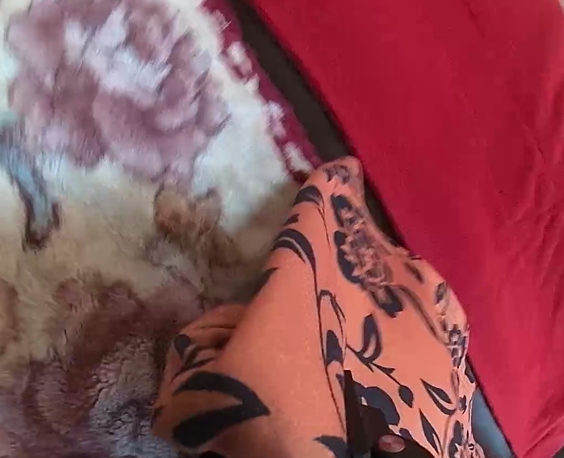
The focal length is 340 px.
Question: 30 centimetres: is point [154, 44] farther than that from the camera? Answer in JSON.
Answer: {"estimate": false}

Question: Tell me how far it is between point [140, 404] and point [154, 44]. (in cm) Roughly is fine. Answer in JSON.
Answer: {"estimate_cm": 18}

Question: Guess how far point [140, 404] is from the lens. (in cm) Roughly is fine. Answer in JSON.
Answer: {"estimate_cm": 10}

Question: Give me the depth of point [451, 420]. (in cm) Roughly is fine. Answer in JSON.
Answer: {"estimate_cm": 15}

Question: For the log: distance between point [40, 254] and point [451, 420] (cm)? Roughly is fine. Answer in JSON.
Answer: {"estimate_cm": 21}

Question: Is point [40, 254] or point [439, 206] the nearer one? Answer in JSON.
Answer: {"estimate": "point [40, 254]"}

